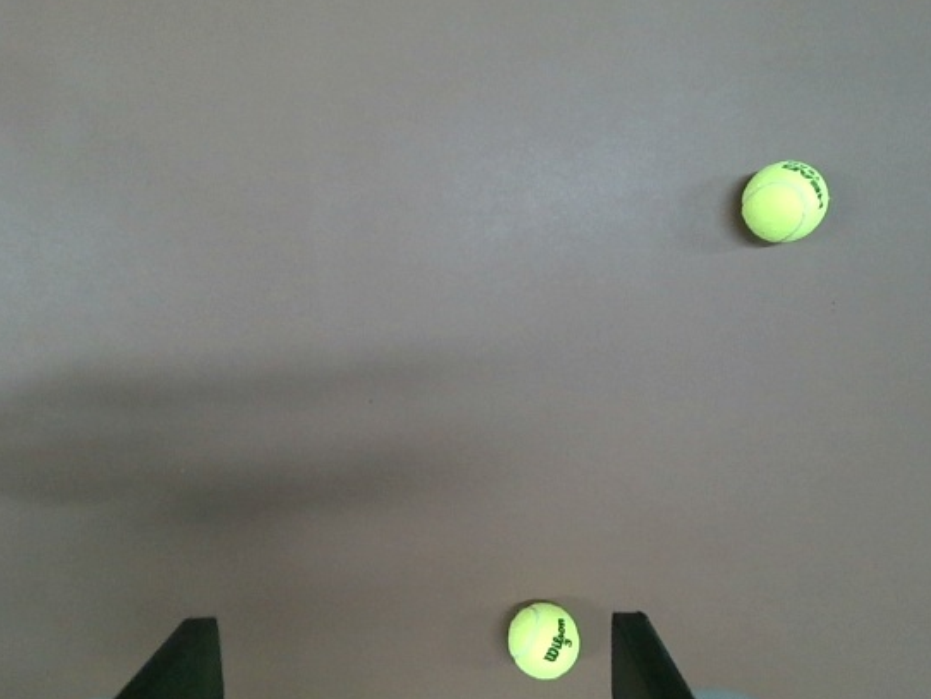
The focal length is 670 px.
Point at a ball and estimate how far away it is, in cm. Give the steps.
Location: (787, 198)
Opposite edges: (775, 163), (794, 240)
Size in pixels = √((794 − 775)² + (240 − 163)²) = 79 px
True size ≈ 6.5 cm
Distance = focal length × true size / size in pixels = 670 × 6.5 / 79 = 55.1 cm
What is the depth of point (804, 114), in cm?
58.0
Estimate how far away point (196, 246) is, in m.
0.610
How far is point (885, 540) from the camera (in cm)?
65.0
